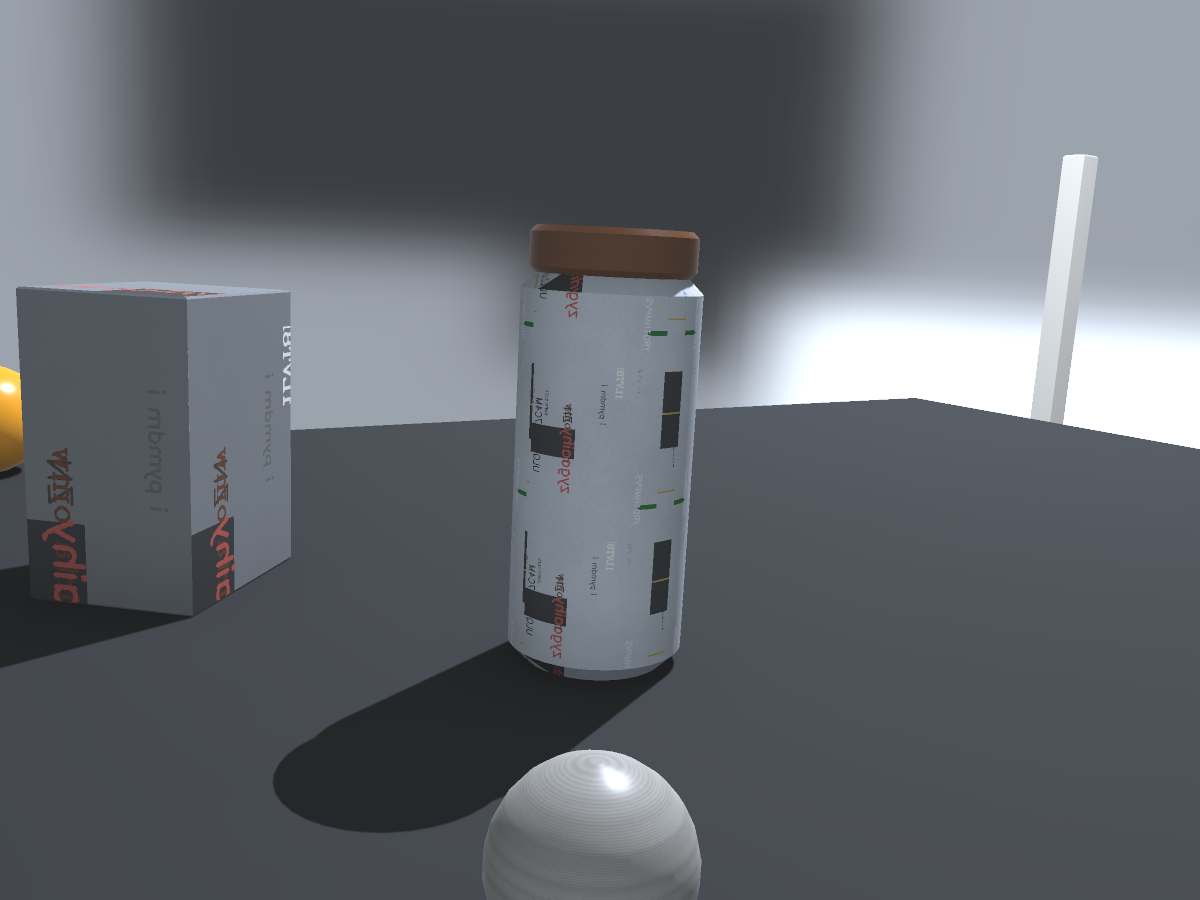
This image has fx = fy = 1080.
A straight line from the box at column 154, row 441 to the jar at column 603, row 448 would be 167 mm long.
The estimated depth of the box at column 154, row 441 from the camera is 384 mm.
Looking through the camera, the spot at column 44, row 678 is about 335 mm away.
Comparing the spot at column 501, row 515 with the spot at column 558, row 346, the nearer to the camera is the spot at column 558, row 346.
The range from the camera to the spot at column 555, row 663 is 351 mm.
